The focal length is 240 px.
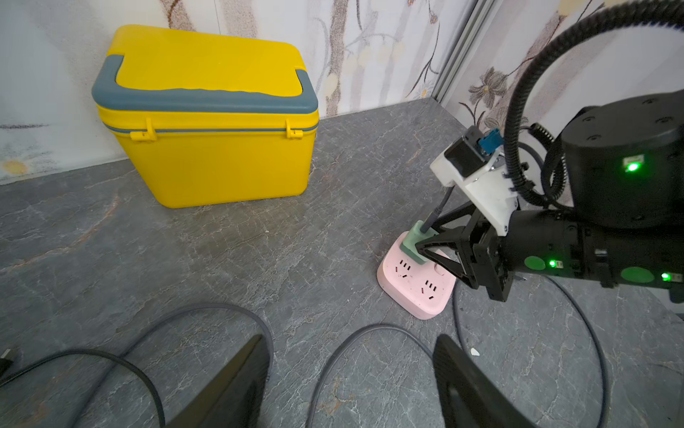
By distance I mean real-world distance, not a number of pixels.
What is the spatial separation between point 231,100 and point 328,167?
21.9 centimetres

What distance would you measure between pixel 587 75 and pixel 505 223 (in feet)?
1.787

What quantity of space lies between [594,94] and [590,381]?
0.518 meters

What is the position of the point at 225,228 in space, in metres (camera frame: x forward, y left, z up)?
(0.329, 0.168, -0.022)

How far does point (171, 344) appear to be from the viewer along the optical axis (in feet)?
0.808

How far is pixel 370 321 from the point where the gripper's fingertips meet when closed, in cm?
23.0

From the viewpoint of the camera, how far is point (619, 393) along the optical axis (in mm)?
337

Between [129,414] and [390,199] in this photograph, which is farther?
[390,199]

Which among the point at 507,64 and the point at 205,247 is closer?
the point at 205,247

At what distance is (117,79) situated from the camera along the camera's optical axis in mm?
222

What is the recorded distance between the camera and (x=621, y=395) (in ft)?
1.103

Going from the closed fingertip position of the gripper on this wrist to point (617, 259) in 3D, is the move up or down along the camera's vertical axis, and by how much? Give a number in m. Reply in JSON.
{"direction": "up", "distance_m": 0.021}

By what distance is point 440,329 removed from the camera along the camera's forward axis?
0.325 m

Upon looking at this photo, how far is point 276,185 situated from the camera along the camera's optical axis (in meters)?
0.345

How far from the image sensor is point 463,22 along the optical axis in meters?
0.628

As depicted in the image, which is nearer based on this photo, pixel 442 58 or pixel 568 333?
pixel 568 333

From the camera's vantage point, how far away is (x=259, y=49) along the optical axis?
31.7cm

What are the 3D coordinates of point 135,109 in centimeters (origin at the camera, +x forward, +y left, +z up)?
(21.6, 19.2, 8.7)

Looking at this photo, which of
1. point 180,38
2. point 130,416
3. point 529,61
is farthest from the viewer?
point 529,61

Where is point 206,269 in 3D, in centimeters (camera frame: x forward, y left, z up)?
(29.5, 17.4, -6.7)

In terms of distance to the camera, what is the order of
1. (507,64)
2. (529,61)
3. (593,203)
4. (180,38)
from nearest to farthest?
(593,203), (180,38), (529,61), (507,64)

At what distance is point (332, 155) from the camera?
18.36 inches

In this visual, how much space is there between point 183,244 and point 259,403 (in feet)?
0.918

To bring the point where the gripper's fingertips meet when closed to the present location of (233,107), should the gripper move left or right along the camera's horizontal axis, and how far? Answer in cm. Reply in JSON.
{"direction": "left", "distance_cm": 11.8}

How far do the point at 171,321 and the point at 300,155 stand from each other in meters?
0.229

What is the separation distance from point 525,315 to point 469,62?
62.6 cm

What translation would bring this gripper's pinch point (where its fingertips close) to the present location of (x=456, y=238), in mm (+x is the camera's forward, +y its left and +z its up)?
(142, -107, 25)
